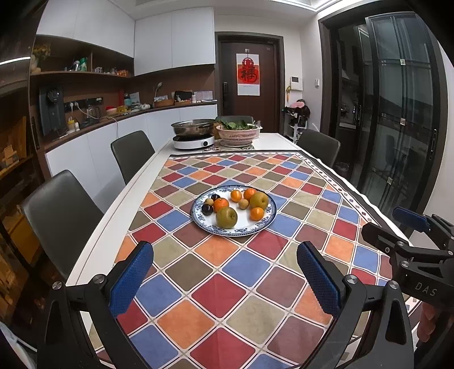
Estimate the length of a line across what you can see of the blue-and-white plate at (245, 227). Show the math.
True span ≈ 21.5 cm
Opposite edges: (191, 210), (276, 210)
Apparent span = 276 − 191 = 85 px
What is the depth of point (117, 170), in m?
1.237
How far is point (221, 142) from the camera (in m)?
1.001
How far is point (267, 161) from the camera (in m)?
0.763
